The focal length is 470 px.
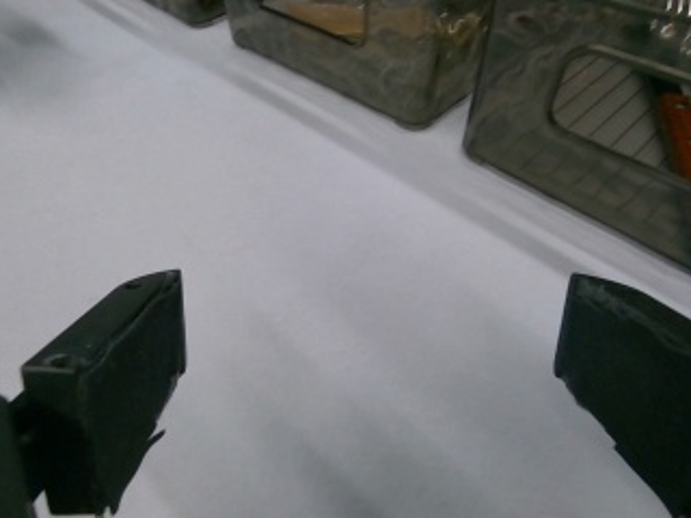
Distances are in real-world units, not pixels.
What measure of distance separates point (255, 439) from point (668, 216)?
15.5 cm

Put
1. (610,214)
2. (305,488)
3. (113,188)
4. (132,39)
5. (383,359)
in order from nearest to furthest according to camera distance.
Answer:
(305,488) < (383,359) < (610,214) < (113,188) < (132,39)

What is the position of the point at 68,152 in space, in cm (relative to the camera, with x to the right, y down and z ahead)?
(-13.8, -5.3, 22.7)

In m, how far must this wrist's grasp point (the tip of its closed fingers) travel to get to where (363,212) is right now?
0.09

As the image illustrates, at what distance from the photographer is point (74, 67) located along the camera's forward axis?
11.06 inches

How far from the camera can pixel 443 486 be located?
127mm

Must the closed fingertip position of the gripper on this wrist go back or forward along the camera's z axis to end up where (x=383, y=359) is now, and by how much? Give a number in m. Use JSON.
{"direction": "forward", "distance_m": 0.039}

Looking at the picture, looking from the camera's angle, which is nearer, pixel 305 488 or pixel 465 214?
pixel 305 488

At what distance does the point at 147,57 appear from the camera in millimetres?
285

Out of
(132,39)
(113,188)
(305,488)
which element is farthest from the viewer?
(132,39)

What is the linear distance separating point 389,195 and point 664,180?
96 millimetres

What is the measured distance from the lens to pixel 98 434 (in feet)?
0.20

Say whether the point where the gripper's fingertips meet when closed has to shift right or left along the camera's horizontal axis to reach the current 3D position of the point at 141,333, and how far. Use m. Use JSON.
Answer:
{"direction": "left", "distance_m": 0.036}

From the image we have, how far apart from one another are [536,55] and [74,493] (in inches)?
6.96

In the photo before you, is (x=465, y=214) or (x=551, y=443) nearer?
(x=551, y=443)

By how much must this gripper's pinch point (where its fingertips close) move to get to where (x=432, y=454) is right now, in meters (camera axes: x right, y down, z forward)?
(0.021, 0.048, 0.020)

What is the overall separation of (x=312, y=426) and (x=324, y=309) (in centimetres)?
4.1

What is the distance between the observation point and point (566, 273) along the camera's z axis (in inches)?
6.81

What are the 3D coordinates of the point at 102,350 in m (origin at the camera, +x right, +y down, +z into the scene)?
(-0.033, 0.013, 0.063)

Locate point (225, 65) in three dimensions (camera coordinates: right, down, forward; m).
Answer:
(-0.071, -0.114, 0.274)

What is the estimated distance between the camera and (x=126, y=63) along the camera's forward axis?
0.28 m

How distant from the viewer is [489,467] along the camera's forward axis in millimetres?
130

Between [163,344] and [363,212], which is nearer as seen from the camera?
[163,344]

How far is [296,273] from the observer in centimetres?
17.5

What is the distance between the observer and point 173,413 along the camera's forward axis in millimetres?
141

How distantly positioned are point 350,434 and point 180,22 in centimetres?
30.0

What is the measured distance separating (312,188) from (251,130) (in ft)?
0.18
